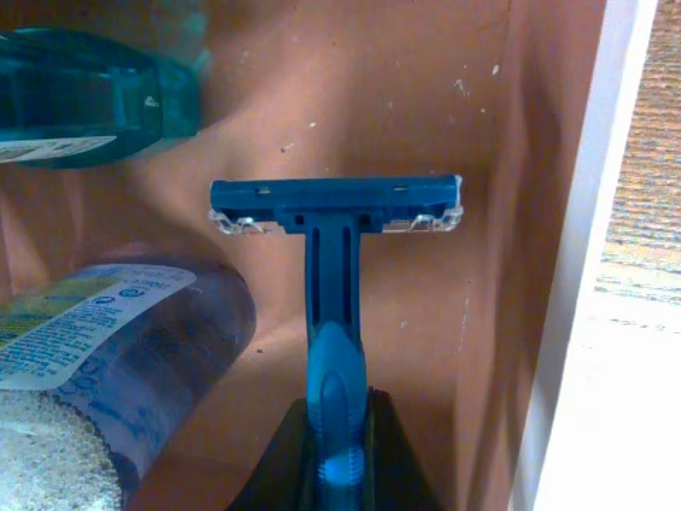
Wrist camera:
Operator: I want to know how far the spot at pixel (64,270) is from the camera. Give it in centimetres. Format: JSON
Robot: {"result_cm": 18.6}
Operator: Distance of the spot at pixel (412,264) from the lens, in centimetres? Format: JSON
Robot: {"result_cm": 16.5}
Operator: how far between the spot at pixel (222,71) and the spot at pixel (579,46)
Give it in centimetres. Format: JSON
Robot: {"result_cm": 11.9}
Operator: What depth would a depth sensor at the camera report for the spot at pixel (335,134), in centimetres? Format: JSON
Robot: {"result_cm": 15.7}
Operator: How do the spot at pixel (222,71) and the spot at pixel (576,85) compare, which is closer to the camera? Format: JSON
Robot: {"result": "spot at pixel (576,85)"}
Operator: Using depth, how far is the spot at pixel (412,264) from the spot at pixel (64,270), in centimetres? Format: JSON
Robot: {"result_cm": 14.2}
